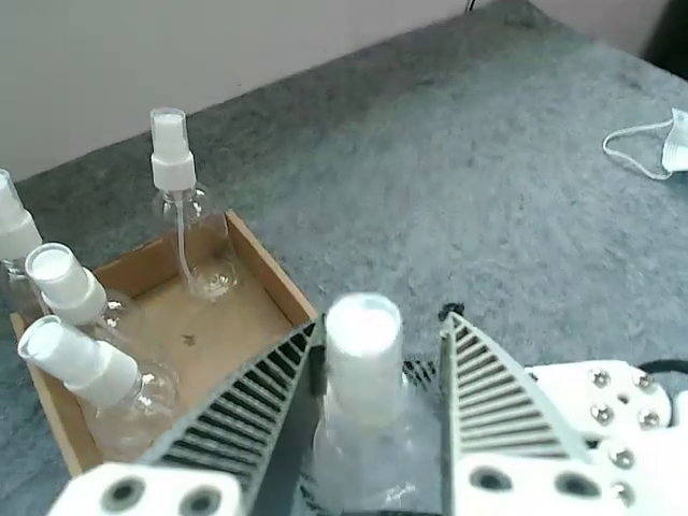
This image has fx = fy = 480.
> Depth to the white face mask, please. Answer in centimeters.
45.2 centimetres.
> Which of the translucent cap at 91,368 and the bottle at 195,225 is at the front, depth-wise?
The translucent cap.
